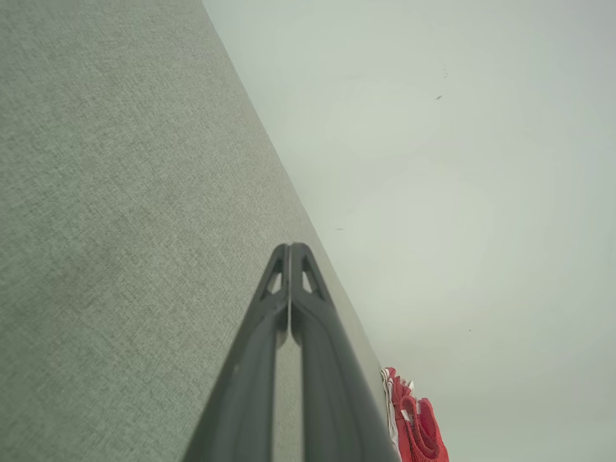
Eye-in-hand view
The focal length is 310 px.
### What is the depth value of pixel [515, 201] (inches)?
24.8 in.

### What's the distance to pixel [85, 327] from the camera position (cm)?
Its depth is about 13.6 cm.

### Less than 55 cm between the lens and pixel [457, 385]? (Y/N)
N

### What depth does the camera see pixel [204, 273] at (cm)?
It's 22.6 cm away.

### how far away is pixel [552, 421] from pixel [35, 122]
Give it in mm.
Around 1150 mm, point to point.

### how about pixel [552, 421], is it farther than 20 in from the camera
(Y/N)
Y

